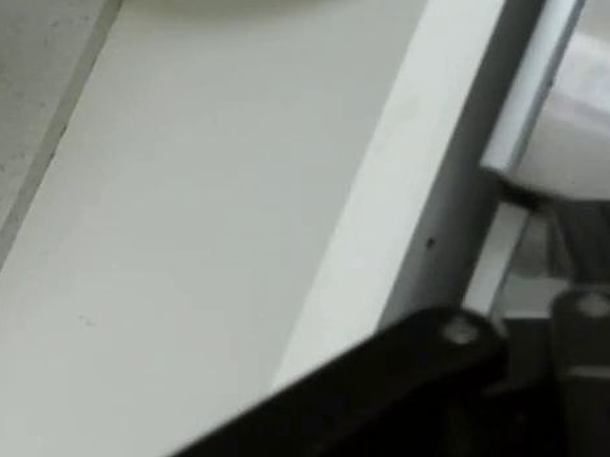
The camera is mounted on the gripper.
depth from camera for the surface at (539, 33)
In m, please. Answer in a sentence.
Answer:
The range from the camera to the surface at (539, 33) is 0.206 meters.
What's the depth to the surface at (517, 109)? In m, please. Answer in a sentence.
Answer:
From the viewpoint of this photo, the surface at (517, 109) is 0.205 meters away.
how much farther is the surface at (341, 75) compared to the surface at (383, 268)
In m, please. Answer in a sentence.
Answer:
The surface at (341, 75) is more remote from the camera than the surface at (383, 268) by 0.421 meters.
